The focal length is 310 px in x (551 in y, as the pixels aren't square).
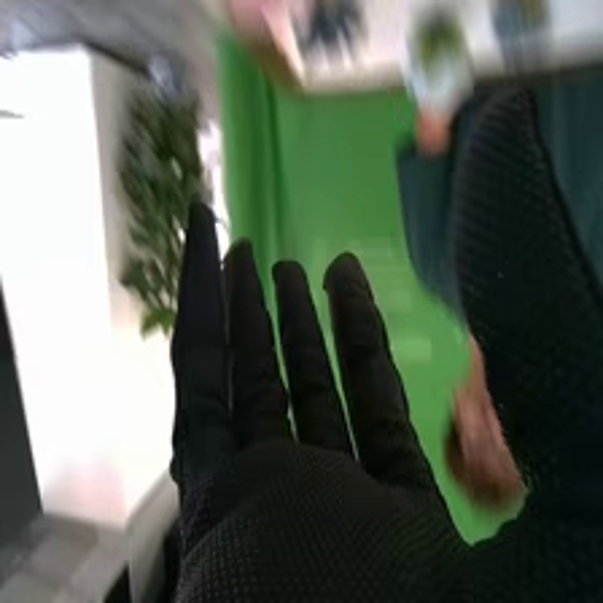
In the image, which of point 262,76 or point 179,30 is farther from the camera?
point 179,30

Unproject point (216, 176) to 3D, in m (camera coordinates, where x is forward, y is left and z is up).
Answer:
(3.042, 0.878, 0.695)

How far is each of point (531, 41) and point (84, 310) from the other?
299.1 centimetres

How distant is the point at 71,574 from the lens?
92.53 inches

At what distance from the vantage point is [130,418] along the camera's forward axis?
268.1 centimetres

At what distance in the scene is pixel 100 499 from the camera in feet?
8.589

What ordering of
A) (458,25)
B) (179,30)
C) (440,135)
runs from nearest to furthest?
(458,25)
(440,135)
(179,30)

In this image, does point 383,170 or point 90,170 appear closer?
point 383,170

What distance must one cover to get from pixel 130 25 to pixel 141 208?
81.4 cm

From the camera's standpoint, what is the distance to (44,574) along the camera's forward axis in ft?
7.738

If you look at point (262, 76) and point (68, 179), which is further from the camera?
point (68, 179)

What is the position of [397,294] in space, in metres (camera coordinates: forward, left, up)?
(1.310, -0.399, 0.012)

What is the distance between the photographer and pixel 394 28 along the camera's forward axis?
228 millimetres

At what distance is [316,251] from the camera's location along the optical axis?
1.354 metres

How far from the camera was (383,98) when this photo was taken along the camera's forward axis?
4.054ft

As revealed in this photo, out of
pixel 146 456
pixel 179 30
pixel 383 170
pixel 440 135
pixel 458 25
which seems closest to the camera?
pixel 458 25

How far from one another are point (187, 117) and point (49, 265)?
128.4 centimetres

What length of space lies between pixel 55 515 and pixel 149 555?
2.787 feet

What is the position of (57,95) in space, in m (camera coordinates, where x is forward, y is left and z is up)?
(2.277, 1.862, 0.868)

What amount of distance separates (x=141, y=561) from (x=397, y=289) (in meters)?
2.609

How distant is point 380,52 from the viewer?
0.259 metres

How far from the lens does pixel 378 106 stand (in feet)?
4.083

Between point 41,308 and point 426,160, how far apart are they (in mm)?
3000
